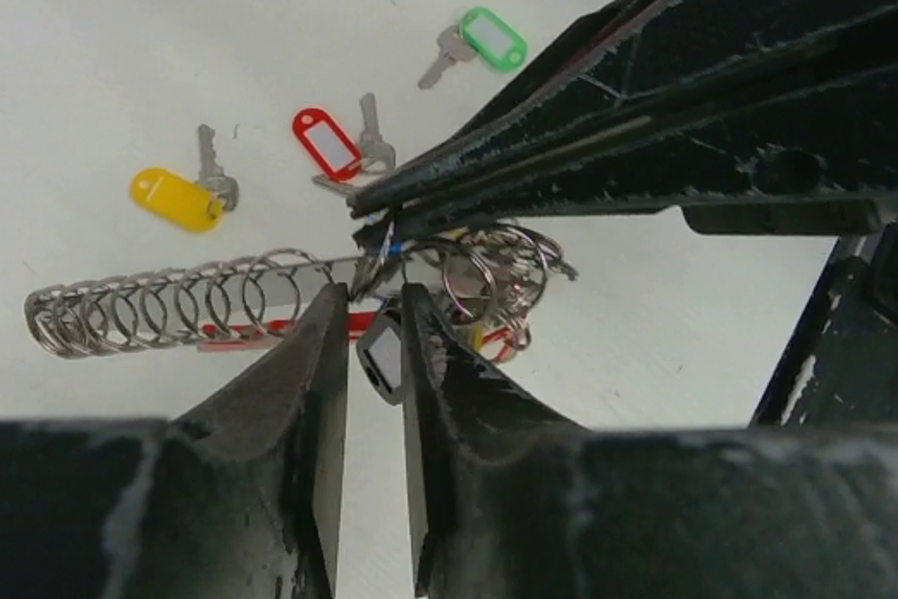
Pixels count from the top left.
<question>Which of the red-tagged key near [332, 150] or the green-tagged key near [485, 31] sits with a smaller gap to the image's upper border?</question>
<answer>the green-tagged key</answer>
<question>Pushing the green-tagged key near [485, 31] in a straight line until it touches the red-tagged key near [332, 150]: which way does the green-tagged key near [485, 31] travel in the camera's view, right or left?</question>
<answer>left</answer>
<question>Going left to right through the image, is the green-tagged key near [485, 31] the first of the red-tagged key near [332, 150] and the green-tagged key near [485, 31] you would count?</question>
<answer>no</answer>
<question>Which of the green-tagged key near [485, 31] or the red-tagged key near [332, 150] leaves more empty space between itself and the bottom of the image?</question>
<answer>the green-tagged key</answer>
